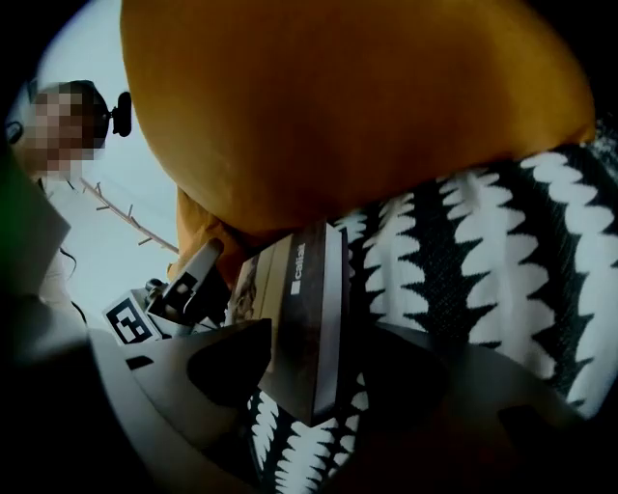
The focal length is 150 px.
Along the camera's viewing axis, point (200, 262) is 0.173 m out.
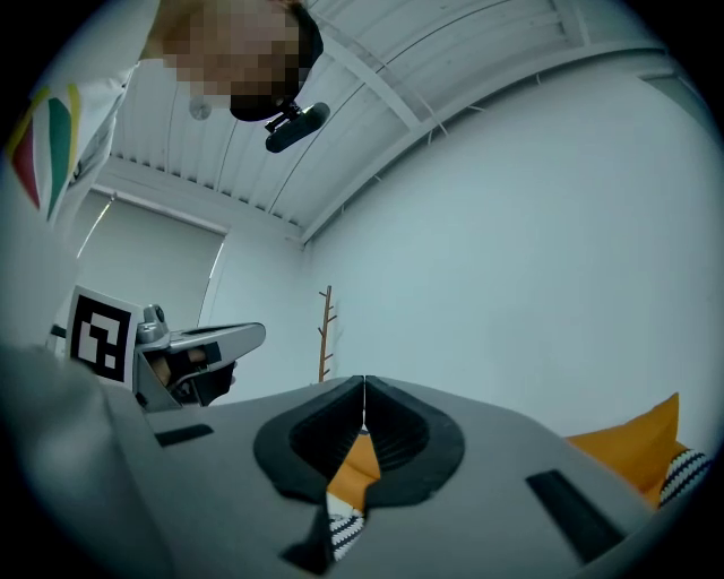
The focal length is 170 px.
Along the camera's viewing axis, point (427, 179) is 1.091 m out.
